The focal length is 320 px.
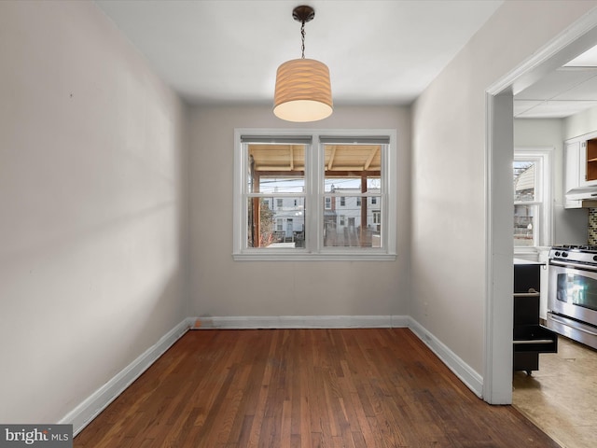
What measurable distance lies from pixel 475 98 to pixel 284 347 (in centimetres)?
278

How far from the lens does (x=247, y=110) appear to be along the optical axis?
3859mm

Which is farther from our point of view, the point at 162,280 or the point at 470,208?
the point at 162,280

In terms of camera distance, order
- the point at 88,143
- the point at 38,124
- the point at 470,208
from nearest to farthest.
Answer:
the point at 38,124, the point at 88,143, the point at 470,208

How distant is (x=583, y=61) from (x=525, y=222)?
7.40 ft

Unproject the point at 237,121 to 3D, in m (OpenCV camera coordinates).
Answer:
(-0.74, -1.23, 3.85)

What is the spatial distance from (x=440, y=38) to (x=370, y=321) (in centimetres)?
297

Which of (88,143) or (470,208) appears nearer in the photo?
(88,143)

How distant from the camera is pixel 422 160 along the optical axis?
11.4 ft

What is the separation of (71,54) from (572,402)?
4026 mm

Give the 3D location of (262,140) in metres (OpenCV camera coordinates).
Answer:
(-0.44, -1.02, 3.88)

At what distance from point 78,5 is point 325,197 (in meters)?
2.81

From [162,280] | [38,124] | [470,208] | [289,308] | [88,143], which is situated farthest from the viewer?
[289,308]

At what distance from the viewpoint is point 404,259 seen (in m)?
3.89

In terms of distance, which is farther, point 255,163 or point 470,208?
point 255,163

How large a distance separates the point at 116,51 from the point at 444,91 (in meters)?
2.76

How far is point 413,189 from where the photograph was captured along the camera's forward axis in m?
3.76

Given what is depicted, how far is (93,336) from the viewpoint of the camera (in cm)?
209

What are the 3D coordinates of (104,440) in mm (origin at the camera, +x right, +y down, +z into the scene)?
(-1123, 1247, 1840)

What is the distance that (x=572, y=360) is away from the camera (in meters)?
2.96

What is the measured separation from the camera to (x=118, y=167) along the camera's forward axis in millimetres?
2375

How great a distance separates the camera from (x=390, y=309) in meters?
3.88

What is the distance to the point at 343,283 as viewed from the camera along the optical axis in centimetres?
387
